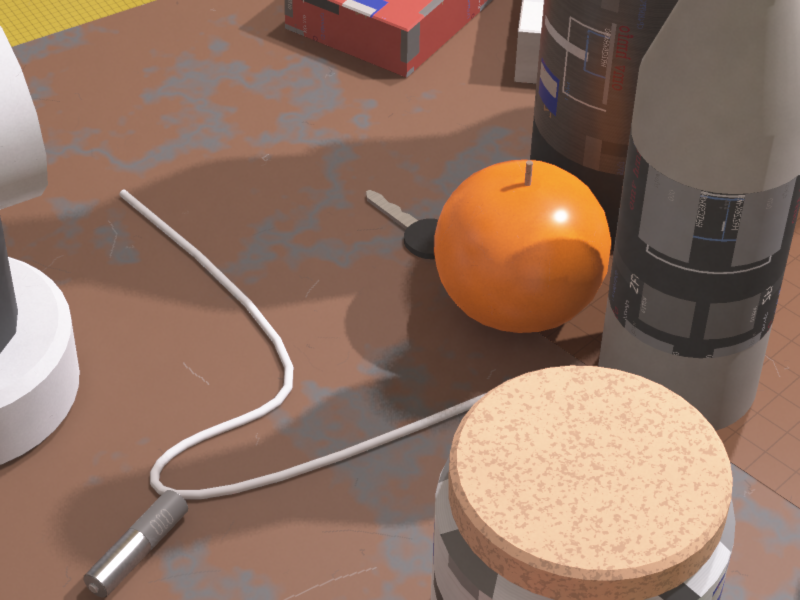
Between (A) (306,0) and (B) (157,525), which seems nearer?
(B) (157,525)

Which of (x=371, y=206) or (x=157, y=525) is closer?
(x=157, y=525)

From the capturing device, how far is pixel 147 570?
1.920ft

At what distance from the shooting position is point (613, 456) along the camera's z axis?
1.605 feet

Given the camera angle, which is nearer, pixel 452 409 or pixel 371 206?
pixel 452 409

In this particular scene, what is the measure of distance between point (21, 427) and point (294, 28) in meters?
0.279

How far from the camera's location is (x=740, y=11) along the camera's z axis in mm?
523

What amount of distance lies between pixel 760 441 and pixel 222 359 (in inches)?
7.99

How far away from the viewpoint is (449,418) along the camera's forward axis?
63.8cm

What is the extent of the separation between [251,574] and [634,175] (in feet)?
0.610

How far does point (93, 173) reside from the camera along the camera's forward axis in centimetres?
73.7

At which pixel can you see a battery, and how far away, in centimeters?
(135, 543), 58.1 centimeters

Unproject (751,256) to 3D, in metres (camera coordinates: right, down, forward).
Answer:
(0.117, -0.014, 0.575)

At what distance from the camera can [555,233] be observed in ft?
2.065

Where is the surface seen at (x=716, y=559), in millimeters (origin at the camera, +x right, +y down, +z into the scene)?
(89, 73, 485)

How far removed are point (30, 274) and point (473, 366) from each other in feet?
0.555

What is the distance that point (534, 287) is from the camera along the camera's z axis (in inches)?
24.87

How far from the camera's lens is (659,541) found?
1.534 ft

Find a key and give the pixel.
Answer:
[414,228]
